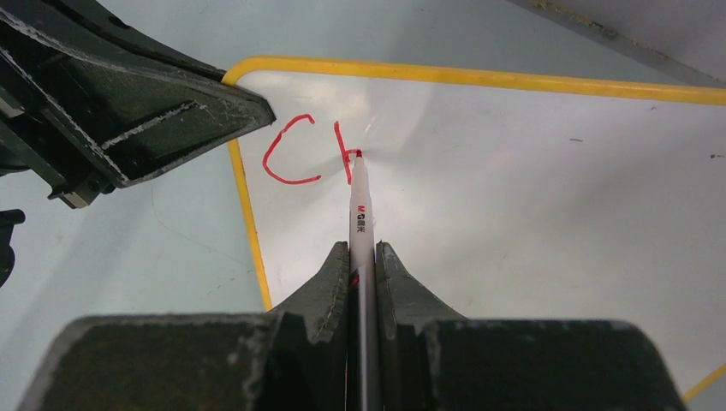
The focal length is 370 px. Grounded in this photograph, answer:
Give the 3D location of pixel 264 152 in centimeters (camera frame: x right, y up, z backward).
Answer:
(-5.6, 3.0, -20.1)

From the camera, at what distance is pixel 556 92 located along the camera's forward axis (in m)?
0.167

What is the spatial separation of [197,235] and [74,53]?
0.256 meters

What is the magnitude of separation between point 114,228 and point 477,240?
1.220ft

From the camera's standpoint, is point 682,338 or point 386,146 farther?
point 682,338

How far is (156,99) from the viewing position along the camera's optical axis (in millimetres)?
174

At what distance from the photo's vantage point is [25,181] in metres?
0.398

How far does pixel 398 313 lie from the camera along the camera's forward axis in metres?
0.076

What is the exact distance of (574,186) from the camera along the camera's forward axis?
0.198 m

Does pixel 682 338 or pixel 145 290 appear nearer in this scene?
pixel 682 338

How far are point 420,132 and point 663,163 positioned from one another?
4.88 inches

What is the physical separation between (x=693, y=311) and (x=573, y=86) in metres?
0.197

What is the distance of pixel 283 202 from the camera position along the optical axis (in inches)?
8.71

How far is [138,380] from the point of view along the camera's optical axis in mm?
31

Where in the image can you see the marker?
(360, 214)

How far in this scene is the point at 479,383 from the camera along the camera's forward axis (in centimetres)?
3.1

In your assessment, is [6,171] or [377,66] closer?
[377,66]

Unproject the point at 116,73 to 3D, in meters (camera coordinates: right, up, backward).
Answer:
(-0.113, 0.061, -0.165)
